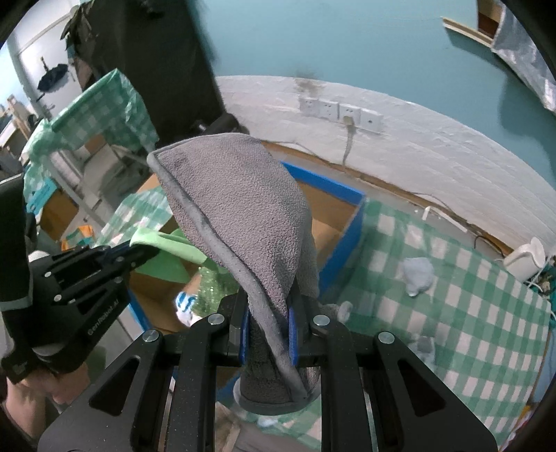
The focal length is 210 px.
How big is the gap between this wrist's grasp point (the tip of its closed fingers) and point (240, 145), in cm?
9.4

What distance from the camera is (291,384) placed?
3.28 inches

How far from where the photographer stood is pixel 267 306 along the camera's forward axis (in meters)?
0.090

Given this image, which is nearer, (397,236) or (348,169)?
(397,236)

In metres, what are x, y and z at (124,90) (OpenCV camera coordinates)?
(-0.470, -0.440, 0.476)

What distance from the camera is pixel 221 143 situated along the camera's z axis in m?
0.137

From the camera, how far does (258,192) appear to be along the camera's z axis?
0.381 feet

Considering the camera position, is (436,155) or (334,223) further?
(436,155)

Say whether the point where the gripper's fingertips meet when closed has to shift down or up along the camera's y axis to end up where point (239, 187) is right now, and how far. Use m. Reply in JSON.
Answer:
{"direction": "up", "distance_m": 0.057}

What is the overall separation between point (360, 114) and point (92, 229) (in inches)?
50.37

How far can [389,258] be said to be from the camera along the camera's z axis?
0.301 m

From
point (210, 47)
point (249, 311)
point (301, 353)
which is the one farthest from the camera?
point (210, 47)

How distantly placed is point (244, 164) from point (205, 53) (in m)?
1.083

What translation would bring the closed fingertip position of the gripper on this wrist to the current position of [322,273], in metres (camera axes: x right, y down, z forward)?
(0.053, 0.013, 0.082)

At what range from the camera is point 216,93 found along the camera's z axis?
3.169 feet

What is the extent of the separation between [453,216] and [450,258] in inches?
23.61

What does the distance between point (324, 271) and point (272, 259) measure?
0.426ft

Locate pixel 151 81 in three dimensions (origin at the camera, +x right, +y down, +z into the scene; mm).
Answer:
(-505, -617, 662)

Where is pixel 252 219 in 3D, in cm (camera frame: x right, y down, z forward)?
(-0.9, -0.3, 10.8)

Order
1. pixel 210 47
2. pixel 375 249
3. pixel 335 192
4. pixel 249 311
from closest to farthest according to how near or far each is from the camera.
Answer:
pixel 249 311, pixel 335 192, pixel 375 249, pixel 210 47

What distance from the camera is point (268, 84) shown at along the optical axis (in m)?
0.781

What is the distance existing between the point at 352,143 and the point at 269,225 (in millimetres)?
819

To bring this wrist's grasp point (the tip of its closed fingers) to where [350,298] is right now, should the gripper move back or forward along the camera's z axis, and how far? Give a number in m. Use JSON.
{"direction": "forward", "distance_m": 0.151}

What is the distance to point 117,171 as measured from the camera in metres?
1.391

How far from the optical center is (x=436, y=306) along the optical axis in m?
0.250

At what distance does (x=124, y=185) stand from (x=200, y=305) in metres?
1.365

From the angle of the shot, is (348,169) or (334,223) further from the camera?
(348,169)
